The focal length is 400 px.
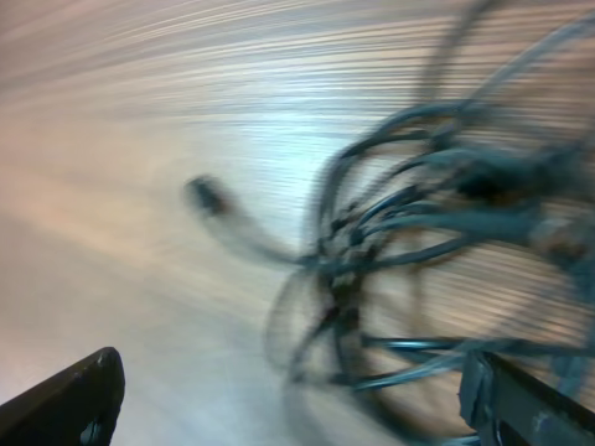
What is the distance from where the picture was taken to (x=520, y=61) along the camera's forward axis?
14.7cm

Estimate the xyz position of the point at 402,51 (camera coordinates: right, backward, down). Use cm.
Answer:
(4.6, -17.5, -7.5)

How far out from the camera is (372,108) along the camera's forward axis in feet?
0.593

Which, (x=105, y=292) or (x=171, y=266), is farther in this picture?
(x=105, y=292)

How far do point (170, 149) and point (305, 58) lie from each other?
11.2 cm

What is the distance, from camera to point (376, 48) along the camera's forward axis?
0.599 ft

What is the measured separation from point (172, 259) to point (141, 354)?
2.69 inches

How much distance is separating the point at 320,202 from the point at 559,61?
0.108 m

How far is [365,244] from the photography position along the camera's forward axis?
177mm

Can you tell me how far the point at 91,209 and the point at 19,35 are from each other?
0.283 m

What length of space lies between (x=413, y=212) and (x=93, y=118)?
0.283m

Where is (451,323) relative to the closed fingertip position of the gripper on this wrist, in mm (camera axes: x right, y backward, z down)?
(59, -58, 4)

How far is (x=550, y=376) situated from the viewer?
0.437 feet

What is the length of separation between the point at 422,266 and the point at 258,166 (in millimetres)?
103

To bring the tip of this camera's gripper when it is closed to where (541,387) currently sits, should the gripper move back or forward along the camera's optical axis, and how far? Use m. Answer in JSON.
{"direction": "back", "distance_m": 0.021}

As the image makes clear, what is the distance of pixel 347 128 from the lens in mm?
187

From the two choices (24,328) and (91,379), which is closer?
(91,379)

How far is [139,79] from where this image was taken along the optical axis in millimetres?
295

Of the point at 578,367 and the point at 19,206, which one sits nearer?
the point at 578,367

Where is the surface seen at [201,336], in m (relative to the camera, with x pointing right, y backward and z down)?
(-0.055, -0.231, 0.065)

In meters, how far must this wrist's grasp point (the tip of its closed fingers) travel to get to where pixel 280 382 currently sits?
0.111

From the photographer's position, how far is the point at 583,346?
129 mm

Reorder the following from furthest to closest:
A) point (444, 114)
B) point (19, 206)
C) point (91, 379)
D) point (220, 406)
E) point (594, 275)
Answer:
point (19, 206), point (220, 406), point (444, 114), point (594, 275), point (91, 379)

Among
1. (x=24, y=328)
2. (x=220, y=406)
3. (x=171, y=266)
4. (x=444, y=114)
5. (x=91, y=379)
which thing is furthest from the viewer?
(x=24, y=328)

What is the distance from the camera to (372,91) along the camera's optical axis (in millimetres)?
182

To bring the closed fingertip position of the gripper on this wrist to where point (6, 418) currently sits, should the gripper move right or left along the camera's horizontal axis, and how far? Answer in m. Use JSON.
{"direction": "left", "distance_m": 0.045}

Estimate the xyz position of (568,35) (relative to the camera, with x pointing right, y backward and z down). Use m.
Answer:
(0.095, -0.139, -0.066)
